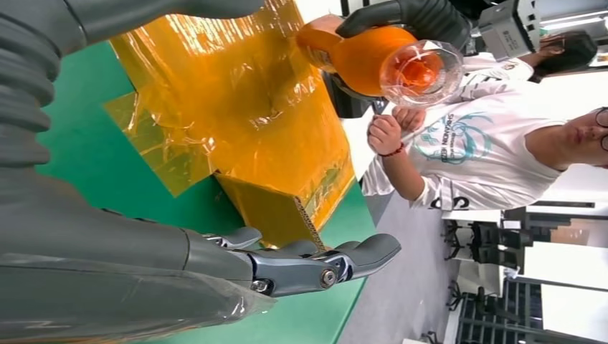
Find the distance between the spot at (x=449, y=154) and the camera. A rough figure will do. 101 cm
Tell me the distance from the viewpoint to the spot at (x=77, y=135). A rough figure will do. 25 cm
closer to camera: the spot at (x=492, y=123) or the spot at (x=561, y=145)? the spot at (x=561, y=145)
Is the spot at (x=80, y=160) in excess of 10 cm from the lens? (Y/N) Y
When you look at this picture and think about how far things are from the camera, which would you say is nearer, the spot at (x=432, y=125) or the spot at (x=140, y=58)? the spot at (x=140, y=58)
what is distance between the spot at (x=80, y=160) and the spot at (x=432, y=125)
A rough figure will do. 105 cm
